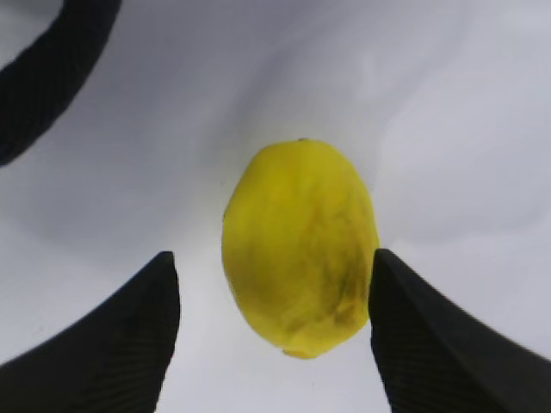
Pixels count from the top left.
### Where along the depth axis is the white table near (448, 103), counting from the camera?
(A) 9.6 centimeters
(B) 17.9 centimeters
B

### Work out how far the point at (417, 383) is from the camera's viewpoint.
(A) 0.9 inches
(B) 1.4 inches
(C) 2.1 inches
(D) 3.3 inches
D

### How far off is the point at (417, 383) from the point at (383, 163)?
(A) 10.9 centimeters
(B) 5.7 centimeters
A

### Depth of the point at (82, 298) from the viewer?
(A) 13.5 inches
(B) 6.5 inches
B

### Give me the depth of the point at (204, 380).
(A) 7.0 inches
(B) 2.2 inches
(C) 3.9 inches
A

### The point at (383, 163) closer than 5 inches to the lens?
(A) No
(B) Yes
A

